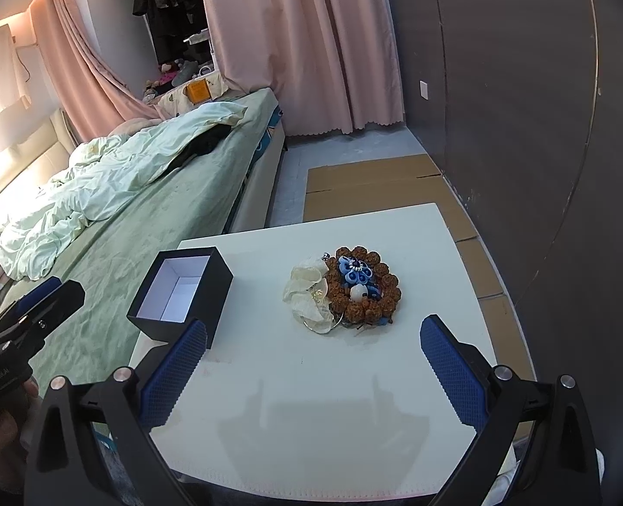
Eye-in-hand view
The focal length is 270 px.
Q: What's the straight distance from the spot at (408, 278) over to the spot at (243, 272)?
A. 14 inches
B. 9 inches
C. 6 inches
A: B
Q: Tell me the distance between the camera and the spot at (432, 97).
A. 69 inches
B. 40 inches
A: B
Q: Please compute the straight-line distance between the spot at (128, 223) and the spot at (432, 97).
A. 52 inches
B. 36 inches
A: A
